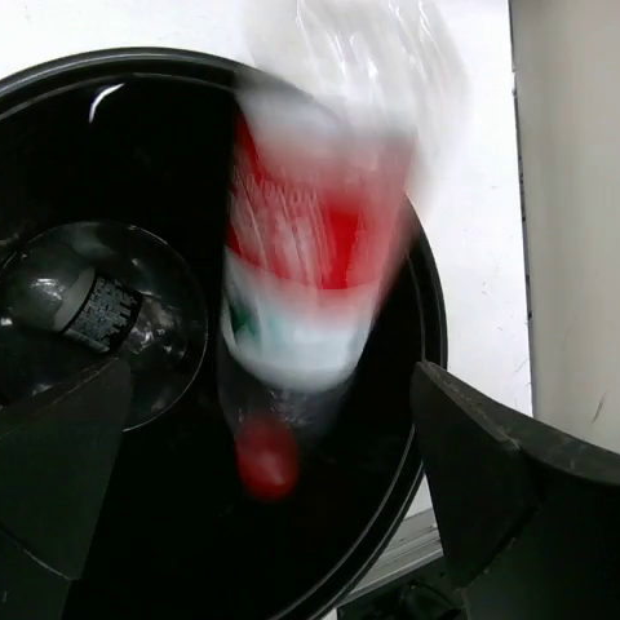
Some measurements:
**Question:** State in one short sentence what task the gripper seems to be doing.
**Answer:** The gripper seems to be dropping a plastic bottle into a black bin.

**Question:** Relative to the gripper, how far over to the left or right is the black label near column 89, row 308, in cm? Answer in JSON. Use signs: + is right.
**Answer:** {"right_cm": -13.8}

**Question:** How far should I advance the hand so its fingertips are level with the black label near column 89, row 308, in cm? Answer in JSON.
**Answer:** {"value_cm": 15.3}

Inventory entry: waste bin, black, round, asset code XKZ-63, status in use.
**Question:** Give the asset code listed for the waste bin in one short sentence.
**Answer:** The asset code listed for the waste bin is XKZ-63.

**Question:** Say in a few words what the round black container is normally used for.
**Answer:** Holding trash or recyclables

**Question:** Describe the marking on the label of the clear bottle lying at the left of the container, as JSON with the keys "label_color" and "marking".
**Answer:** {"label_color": "black", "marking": "light-colored printed text"}

